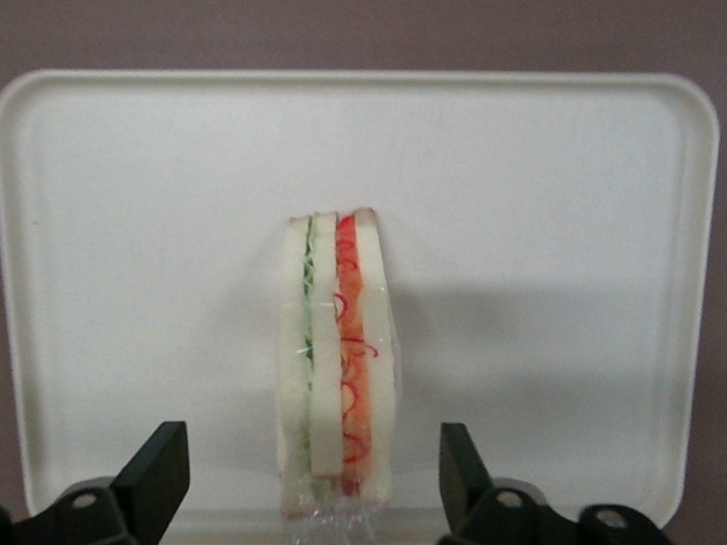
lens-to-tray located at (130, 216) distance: 27.1 cm
